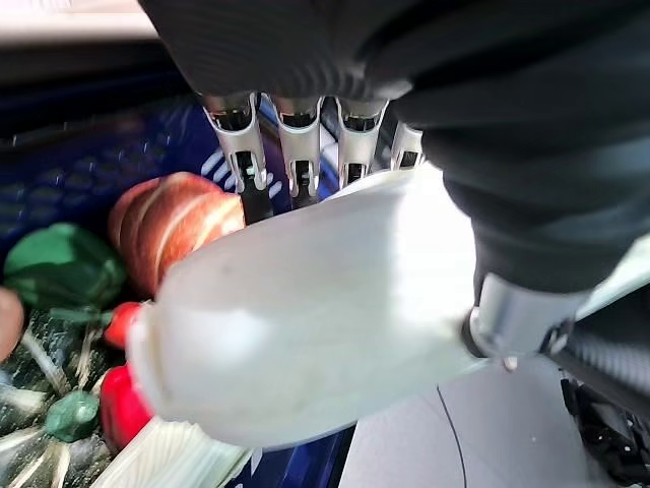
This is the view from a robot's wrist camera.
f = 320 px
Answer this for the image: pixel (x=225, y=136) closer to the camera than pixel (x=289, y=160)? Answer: yep
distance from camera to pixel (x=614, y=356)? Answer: About 117 mm from the camera.
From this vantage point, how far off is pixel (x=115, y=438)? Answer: 278 mm.
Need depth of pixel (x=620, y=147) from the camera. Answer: The depth is 41 mm.
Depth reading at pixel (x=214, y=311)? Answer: Roughly 106 mm.
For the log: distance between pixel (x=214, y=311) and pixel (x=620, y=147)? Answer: roughly 105 mm
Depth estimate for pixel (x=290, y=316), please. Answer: 108 mm.
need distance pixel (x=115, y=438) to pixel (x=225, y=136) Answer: roughly 296 mm
